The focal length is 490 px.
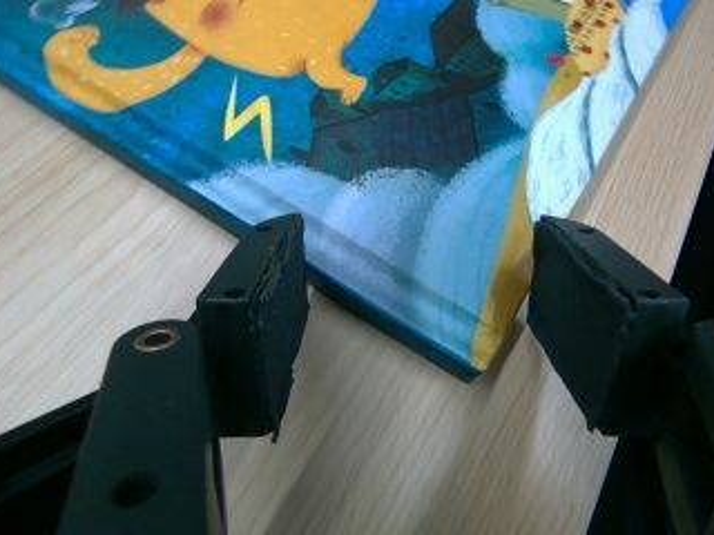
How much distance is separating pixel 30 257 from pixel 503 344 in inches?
4.17

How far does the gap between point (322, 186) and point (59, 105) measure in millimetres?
68

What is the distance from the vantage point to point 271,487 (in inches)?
3.67

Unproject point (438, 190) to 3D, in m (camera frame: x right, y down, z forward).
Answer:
(0.019, -0.018, 0.112)

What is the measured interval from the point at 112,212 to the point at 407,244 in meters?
0.07

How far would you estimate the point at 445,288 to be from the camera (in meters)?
0.10

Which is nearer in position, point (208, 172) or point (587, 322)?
point (587, 322)

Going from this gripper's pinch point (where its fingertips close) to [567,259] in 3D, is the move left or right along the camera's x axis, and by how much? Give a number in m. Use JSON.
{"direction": "right", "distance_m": 0.020}

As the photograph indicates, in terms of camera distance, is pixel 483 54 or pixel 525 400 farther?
pixel 483 54

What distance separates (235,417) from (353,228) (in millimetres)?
48

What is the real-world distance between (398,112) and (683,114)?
91 mm

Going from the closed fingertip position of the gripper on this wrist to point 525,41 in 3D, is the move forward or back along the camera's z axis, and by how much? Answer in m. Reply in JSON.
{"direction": "forward", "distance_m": 0.029}

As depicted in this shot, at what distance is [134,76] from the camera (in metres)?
0.13

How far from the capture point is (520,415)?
0.10m

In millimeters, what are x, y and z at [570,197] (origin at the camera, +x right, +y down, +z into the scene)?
(51, -17, 113)

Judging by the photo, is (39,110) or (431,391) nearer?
(431,391)

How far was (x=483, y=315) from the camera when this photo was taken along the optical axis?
0.10m

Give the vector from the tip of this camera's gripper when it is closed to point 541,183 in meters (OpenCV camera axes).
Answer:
(0.027, -0.022, 0.004)

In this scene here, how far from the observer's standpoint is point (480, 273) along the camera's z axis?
10.3 cm

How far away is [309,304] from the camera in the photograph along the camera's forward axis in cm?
10.3

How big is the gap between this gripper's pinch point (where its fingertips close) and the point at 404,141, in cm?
3.5

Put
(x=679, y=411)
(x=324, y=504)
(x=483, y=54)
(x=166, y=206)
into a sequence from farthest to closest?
(x=483, y=54) > (x=166, y=206) > (x=324, y=504) > (x=679, y=411)

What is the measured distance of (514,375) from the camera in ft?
0.34

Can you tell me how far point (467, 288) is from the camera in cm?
10.1

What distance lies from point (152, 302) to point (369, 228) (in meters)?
0.05

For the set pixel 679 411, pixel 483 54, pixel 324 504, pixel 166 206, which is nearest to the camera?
pixel 679 411

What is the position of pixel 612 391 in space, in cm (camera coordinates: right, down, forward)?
(3.8, 1.8, 7.0)
